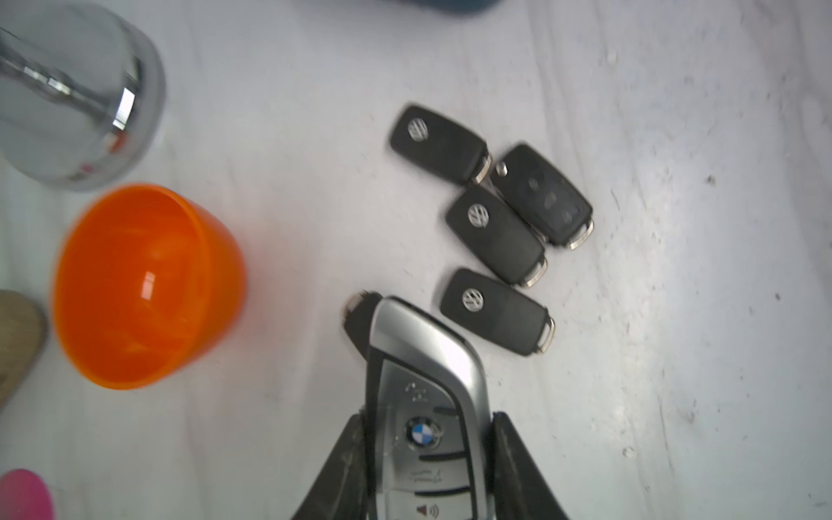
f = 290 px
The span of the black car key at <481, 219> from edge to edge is 0.033 metres.
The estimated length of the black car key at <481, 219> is 0.068 metres.
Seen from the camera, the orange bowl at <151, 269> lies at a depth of 0.208 metres.
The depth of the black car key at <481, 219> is 0.178 metres.
